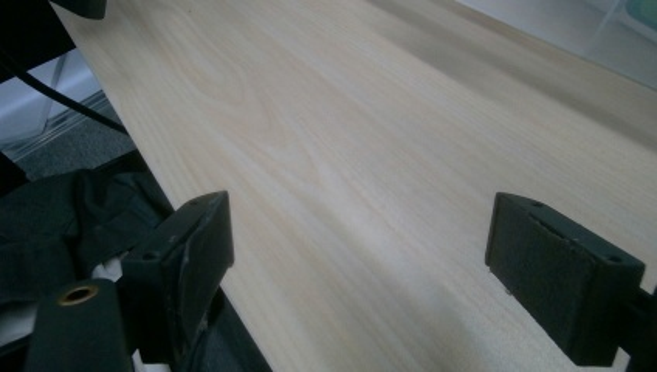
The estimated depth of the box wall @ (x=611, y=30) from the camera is 0.18 m.
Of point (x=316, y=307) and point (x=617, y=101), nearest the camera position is point (x=316, y=307).
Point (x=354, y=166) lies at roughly 0.17 m from the camera.
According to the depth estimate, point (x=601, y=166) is 0.15 m from the camera.
